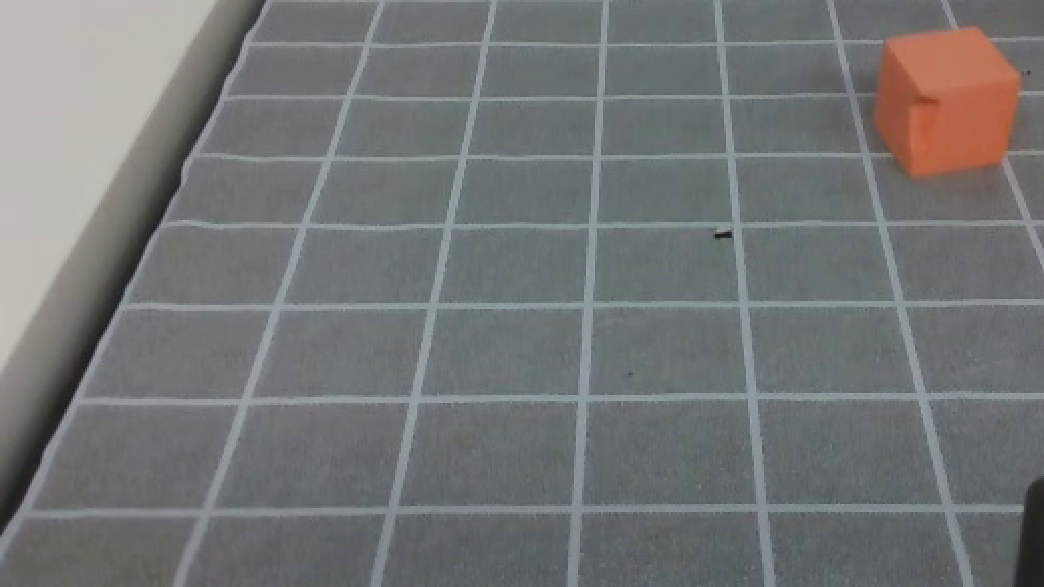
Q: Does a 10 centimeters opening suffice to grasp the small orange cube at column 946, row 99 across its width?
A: yes
